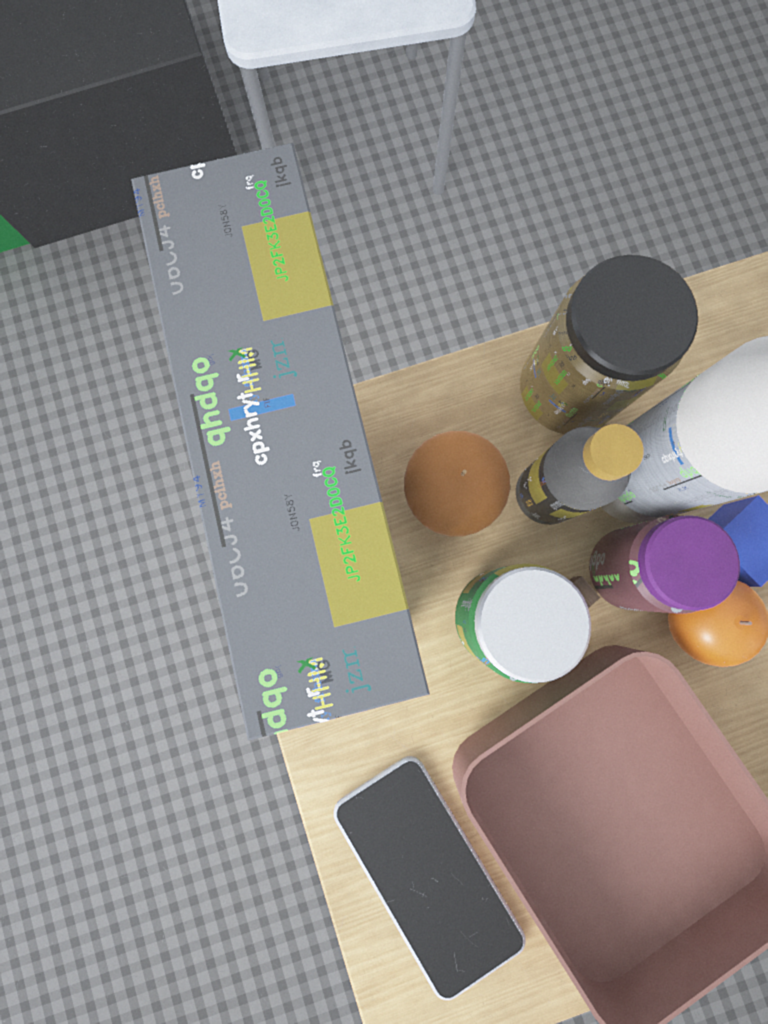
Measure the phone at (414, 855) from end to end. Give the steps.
Actual size ~ 15.8 cm
Edges: (369, 780), (487, 975)
Size in pixels = sqrt((487 - 369)**2 + (975 - 780)**2) = 228 px
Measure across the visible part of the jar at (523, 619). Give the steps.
Actual size ~ 7.1 cm
Edges: (523, 564), (523, 682)
Size in pixels = 682 - 564 = 118 px
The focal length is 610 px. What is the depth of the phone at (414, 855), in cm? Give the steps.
Distance from the camera = focal length * actual size / size in pixels = 610 * 15.8 / 228 = 42.3 cm
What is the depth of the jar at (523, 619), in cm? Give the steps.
Distance from the camera = focal length * actual size / size in pixels = 610 * 7.1 / 118 = 36.7 cm
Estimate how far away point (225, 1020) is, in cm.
125.4
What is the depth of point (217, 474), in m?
0.197
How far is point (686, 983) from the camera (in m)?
0.401
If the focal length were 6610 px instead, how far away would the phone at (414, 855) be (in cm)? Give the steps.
Distance from the camera = focal length * actual size / size in pixels = 6610 * 15.8 / 228 = 458.1 cm
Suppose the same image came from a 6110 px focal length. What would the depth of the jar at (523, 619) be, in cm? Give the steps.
Distance from the camera = focal length * actual size / size in pixels = 6110 * 7.1 / 118 = 367.6 cm
